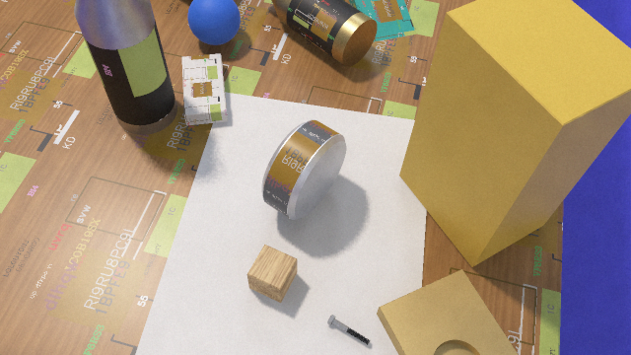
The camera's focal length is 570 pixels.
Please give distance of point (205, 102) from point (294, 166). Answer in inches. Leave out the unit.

6.3

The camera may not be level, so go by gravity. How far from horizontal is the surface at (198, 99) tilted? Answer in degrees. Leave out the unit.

0

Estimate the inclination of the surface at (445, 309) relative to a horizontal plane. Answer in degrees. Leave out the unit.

0

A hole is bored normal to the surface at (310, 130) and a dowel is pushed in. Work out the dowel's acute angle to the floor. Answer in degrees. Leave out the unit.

73

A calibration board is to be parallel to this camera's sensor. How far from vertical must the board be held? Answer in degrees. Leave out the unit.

57

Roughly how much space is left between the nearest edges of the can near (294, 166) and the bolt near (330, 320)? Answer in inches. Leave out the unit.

3.4

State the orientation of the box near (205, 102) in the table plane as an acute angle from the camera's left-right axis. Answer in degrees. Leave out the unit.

81

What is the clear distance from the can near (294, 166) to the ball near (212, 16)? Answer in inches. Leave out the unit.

6.7

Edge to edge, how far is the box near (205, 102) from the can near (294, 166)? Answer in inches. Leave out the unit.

3.8

